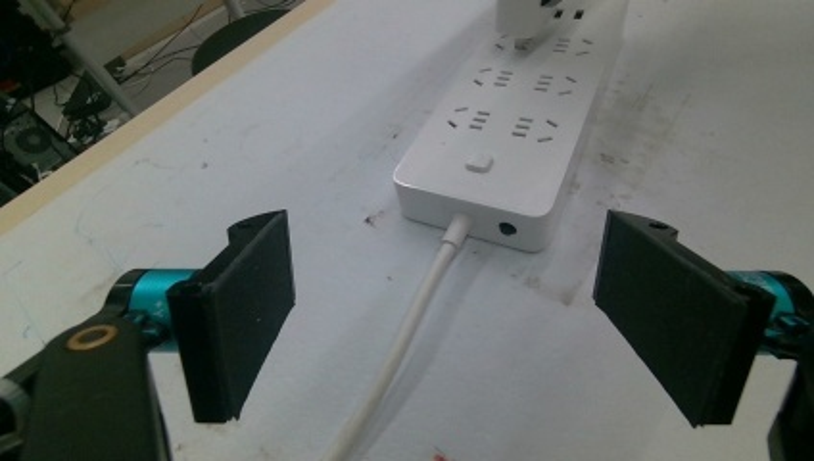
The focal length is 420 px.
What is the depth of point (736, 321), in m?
0.065
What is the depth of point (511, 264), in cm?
21.5
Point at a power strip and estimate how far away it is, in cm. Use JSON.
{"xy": [490, 158], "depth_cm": 21.9}
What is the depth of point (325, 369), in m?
0.200
